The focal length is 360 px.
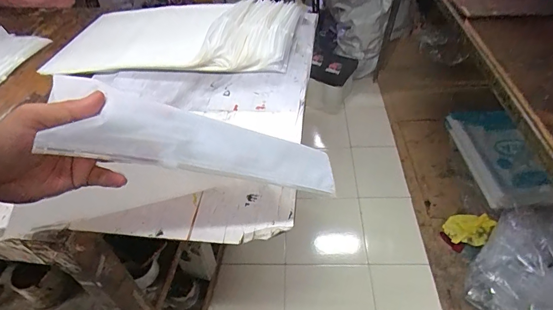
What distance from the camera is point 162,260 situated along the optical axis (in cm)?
82.3

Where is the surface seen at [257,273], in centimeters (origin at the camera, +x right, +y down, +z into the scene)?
(-6.5, 40.9, 124.6)

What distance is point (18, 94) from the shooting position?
2.506 feet

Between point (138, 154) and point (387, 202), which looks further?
point (387, 202)

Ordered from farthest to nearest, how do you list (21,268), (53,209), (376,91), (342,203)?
(376,91) → (342,203) → (21,268) → (53,209)

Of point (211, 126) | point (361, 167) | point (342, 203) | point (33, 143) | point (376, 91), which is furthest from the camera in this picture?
point (376, 91)

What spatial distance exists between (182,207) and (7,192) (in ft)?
0.785

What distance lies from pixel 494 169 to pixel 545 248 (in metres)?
0.412

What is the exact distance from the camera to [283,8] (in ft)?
3.239

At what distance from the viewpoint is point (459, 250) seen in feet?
3.986

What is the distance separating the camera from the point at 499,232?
115.2 centimetres

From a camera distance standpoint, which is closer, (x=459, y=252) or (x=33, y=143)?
(x=33, y=143)

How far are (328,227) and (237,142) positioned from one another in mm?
1192

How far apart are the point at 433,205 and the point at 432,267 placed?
0.786 ft

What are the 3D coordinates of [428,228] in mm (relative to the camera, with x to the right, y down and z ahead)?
(553, 268, 1322)

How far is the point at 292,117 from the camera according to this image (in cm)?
65.4

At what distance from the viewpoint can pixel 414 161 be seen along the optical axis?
1476mm

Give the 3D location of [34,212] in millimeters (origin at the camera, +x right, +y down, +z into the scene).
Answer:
(-286, 68, 429)

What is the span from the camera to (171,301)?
1058mm

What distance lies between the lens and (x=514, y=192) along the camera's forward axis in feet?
4.273

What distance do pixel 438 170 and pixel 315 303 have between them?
69.4 centimetres

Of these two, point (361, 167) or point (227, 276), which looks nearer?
point (227, 276)

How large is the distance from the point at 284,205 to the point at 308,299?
0.782 meters
